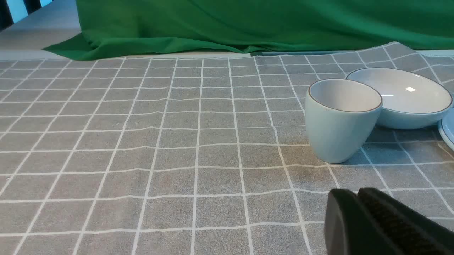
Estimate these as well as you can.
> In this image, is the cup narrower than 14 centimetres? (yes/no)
Yes.
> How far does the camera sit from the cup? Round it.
Roughly 31 centimetres from the viewpoint.
